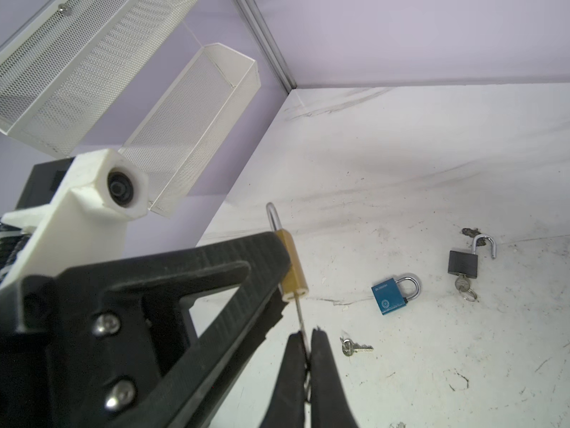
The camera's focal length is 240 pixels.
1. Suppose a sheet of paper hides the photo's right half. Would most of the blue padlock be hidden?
Yes
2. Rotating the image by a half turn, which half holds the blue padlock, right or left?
Left
